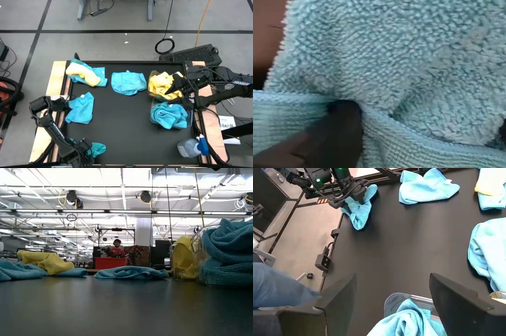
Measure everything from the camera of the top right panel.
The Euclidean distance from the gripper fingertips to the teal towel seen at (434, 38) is 4.2cm.
